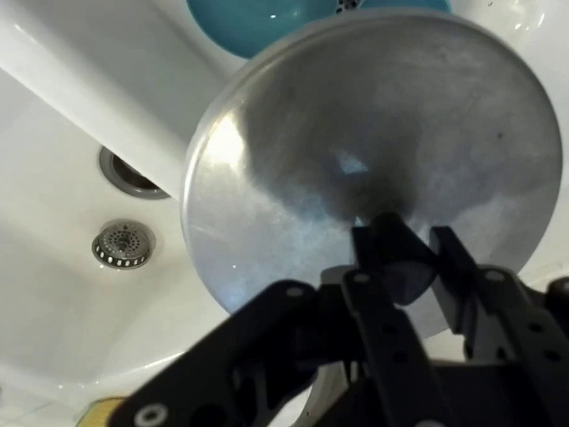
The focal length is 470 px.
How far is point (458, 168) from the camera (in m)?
0.17
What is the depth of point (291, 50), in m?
0.14
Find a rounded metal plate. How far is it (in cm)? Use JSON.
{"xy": [386, 114], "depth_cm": 15.8}
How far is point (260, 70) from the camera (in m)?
0.15
